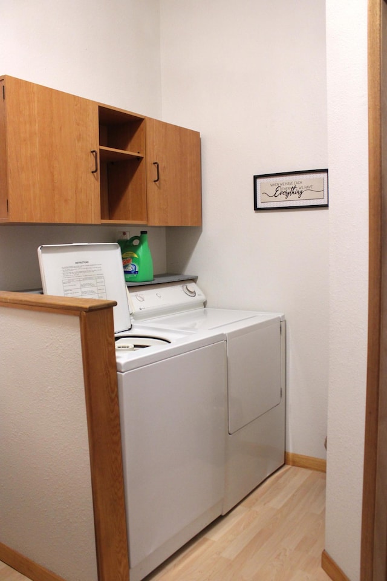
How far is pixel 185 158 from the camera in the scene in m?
2.88

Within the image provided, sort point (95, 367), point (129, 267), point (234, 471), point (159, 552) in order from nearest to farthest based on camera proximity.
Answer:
point (95, 367)
point (159, 552)
point (234, 471)
point (129, 267)

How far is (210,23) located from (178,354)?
2.06 meters

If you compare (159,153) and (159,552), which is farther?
(159,153)

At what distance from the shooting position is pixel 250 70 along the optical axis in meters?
2.79

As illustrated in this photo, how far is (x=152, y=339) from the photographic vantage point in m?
2.24

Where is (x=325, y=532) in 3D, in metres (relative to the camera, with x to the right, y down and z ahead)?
(0.53, 0.98, 2.03)

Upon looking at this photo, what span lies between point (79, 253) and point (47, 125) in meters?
0.57

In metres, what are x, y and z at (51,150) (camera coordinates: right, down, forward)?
(-0.59, -0.58, 2.09)

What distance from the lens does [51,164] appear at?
6.86ft

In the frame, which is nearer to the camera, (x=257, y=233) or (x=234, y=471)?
(x=234, y=471)

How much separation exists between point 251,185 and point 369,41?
1.39 meters

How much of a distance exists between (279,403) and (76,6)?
235cm

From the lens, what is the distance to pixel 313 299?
105 inches

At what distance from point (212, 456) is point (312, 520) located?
54cm

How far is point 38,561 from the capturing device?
6.07ft

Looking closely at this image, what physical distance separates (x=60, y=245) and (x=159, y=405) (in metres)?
0.86

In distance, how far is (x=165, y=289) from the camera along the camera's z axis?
9.36ft

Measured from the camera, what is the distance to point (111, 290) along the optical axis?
7.99 ft

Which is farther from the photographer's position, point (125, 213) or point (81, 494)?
point (125, 213)

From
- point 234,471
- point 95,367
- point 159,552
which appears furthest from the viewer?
point 234,471

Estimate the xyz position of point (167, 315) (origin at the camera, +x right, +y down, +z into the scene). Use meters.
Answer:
(-0.14, 0.14, 2.76)

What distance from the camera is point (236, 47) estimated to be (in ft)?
9.30
